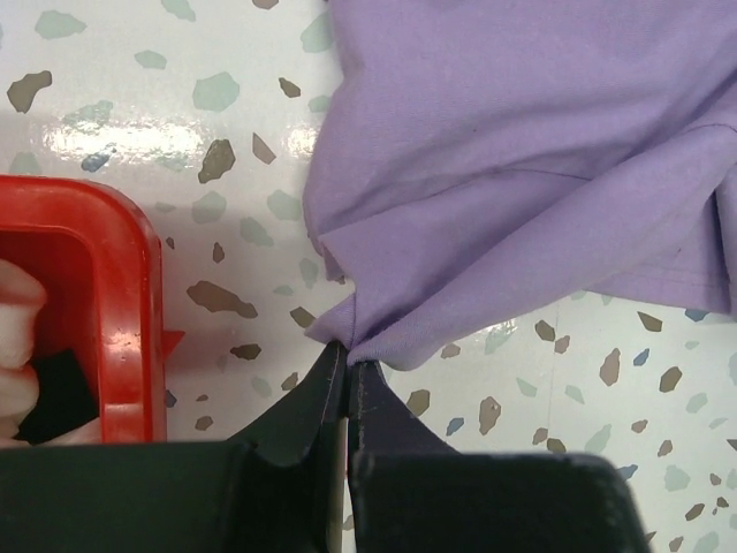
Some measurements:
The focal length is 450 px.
For this image, determine the depth of the surface at [361, 52]. 18.2 cm
With the surface at [217, 63] as zero, what's the depth of the surface at [450, 353]? 4.0 cm
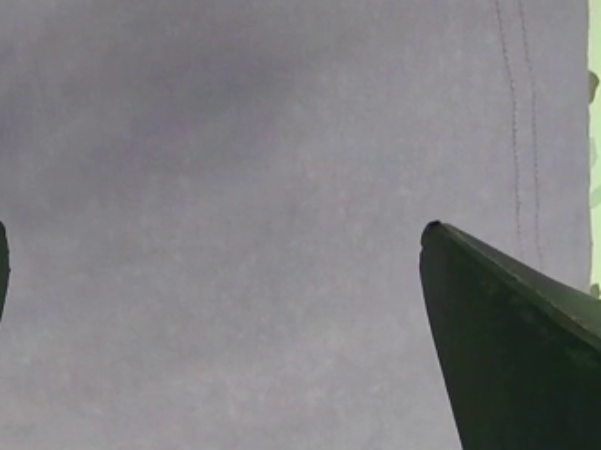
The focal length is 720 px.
For this image, determine the depth of the surface at [37, 265]. 19.6 cm
With the surface at [278, 13] as zero, what's the depth of the surface at [113, 381]? 3.4 cm
